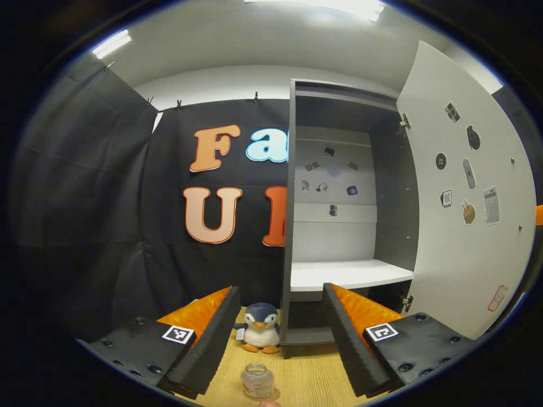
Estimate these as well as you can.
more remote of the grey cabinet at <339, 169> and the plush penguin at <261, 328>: The grey cabinet
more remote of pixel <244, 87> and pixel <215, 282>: Pixel <244, 87>
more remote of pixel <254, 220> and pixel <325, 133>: Pixel <254, 220>
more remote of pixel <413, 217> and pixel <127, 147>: Pixel <127, 147>
